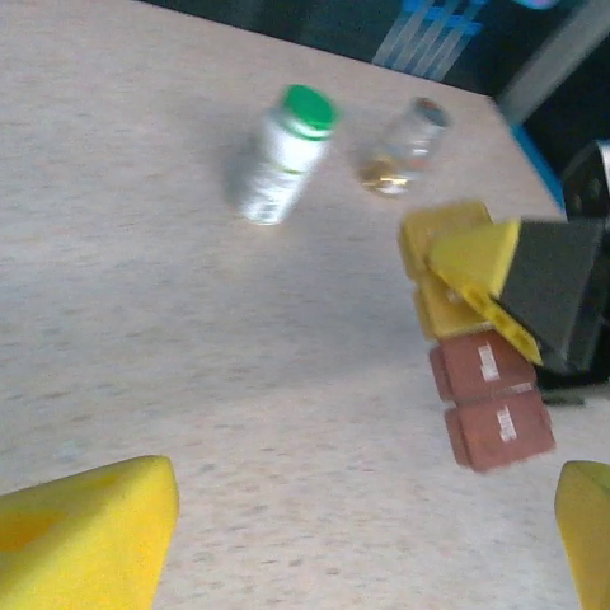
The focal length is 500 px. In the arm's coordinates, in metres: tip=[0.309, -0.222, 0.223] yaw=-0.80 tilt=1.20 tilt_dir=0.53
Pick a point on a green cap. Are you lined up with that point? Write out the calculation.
Green cap: pixel (309, 109)
Where the gripper would land, going straight down: (139, 603)
Error right in the image ≈ 0.012 m
Error up in the image ≈ 0.277 m
Image right, in the arm's axes = (cos(yaw), sin(yaw)) = (cos(-0.80), sin(-0.80)) = (0.697, -0.717)
Image up, in the arm's axes = (-sin(yaw), cos(yaw)) = (0.717, 0.697)
Move = error right * image right + error up * image up = 0.012 * (0.697, -0.717) + 0.277 * (0.717, 0.697) = (0.207, 0.184) m
Goal = tip + move = (0.309, -0.222) + (0.207, 0.184) = (0.516, -0.038) m
Length of the move = sqrt(0.207^2 + 0.184^2) = 0.277 m
Lined up (within 0.02 m)? 0.277 >= 0.02, so no
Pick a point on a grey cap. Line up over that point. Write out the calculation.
Grey cap: pixel (431, 112)
Where the gripper would land, going straight down: (139, 603)
Error right in the image ≈ 0.129 m
Error up in the image ≈ 0.385 m
Image right, in the arm's axes = (cos(yaw), sin(yaw)) = (cos(-0.80), sin(-0.80)) = (0.697, -0.717)
Image up, in the arm's axes = (-sin(yaw), cos(yaw)) = (0.717, 0.697)
Move = error right * image right + error up * image up = 0.129 * (0.697, -0.717) + 0.385 * (0.717, 0.697) = (0.366, 0.176) m
Goal = tip + move = (0.309, -0.222) + (0.366, 0.176) = (0.675, -0.046) m
Length of the move = sqrt(0.366^2 + 0.176^2) = 0.406 m
Lined up already (within 0.02 m)? 0.406 >= 0.02, so no
